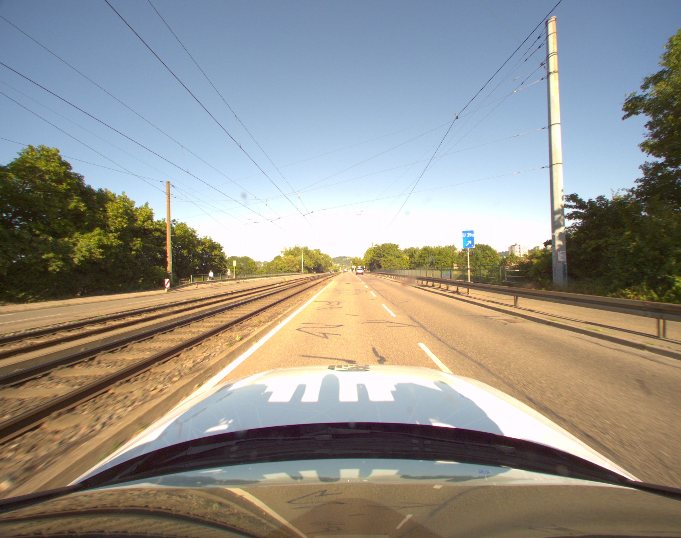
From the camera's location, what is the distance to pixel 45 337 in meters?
6.33

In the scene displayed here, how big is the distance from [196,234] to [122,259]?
16.1 m

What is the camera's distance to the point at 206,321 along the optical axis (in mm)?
7830

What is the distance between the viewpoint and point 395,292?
1598cm

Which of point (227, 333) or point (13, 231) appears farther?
point (13, 231)

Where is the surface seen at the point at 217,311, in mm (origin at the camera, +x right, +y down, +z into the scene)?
(-4438, 1522, 8836)

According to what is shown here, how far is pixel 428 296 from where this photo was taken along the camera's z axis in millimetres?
13150

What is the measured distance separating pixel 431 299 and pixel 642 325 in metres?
7.12

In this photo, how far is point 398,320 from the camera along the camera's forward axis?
298 inches

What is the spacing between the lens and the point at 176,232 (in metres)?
33.2

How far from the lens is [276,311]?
8.54 metres

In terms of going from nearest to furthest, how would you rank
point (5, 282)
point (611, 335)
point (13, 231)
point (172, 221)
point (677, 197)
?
point (611, 335)
point (677, 197)
point (5, 282)
point (13, 231)
point (172, 221)

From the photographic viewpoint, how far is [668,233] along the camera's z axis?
798 cm

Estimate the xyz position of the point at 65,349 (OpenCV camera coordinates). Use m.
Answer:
(-5.08, 1.46, 4.62)

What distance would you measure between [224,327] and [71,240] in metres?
21.4

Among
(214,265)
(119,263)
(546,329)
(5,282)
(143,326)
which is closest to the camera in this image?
(546,329)

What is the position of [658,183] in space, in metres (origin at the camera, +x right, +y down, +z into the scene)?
(12.14, -3.20, 9.87)

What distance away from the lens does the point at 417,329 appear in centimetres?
636

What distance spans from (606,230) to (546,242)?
285cm

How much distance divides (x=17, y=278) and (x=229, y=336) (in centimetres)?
2033

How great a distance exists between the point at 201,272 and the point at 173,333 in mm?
38056

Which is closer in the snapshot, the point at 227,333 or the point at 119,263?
the point at 227,333

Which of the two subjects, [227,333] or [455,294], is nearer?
[227,333]
